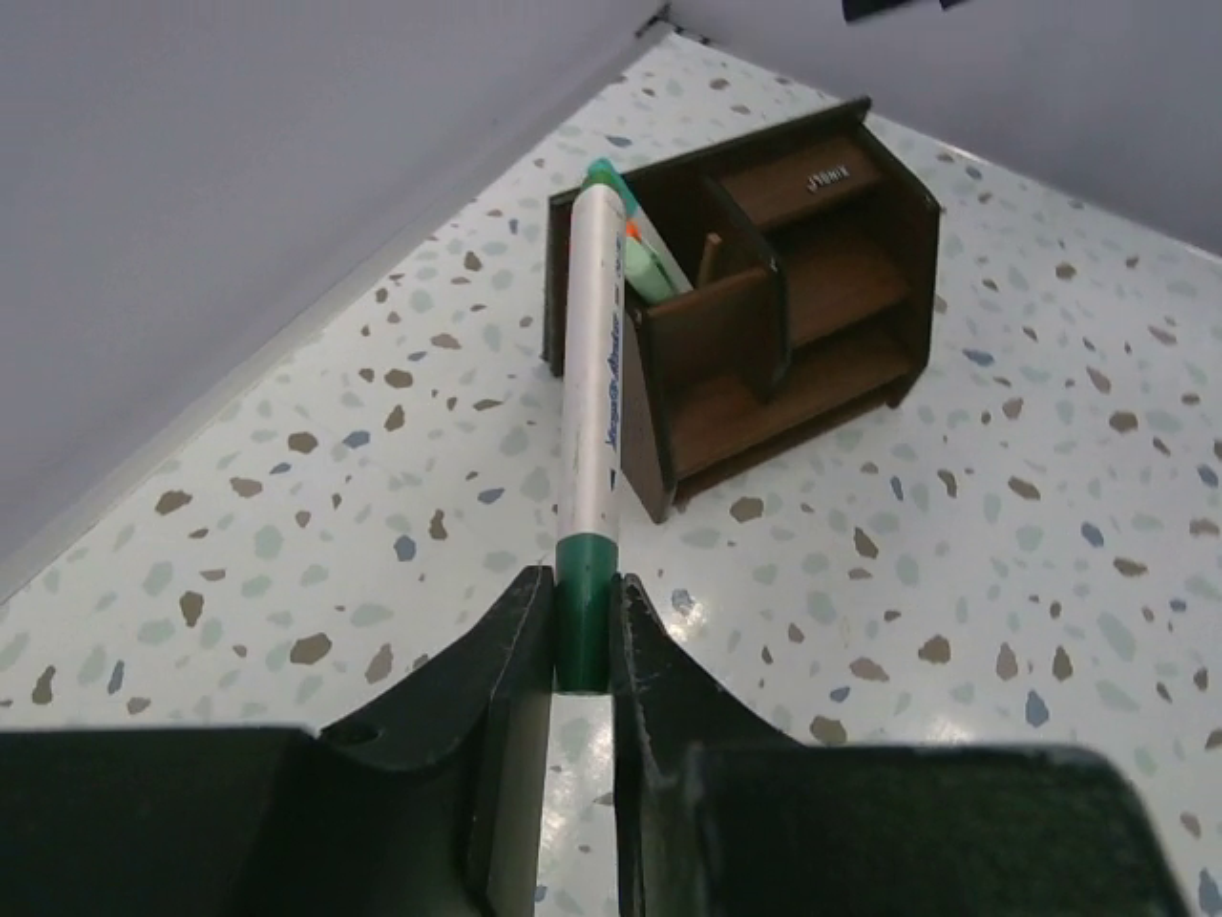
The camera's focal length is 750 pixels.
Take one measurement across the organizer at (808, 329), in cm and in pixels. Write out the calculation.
True span ≈ 18.1 cm
Edges: (720, 143), (812, 435)
Span in pixels = sqrt((812 - 720)^2 + (435 - 143)^2) = 306 px
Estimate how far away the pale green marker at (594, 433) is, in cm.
16.1
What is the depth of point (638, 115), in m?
0.628
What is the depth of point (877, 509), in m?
0.447
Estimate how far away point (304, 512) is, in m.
0.426
